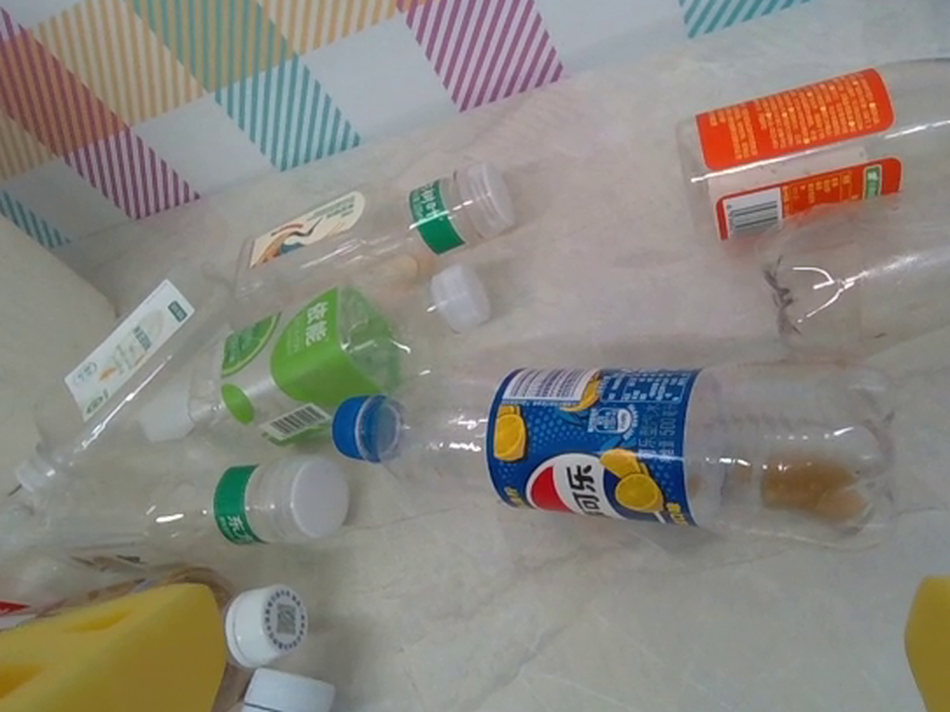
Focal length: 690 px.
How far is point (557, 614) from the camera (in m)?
0.27
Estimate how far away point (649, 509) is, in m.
0.24
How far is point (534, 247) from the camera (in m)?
0.40
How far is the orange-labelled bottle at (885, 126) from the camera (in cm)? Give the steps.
Actual size ~ 5.0 cm
Edge pixels: (870, 69), (902, 187)
Size in pixels = sqrt((902 - 870)**2 + (187 - 69)**2) = 122 px
Depth = focal length * actual size / size in pixels = 690 * 5.0 / 122 = 28.3 cm
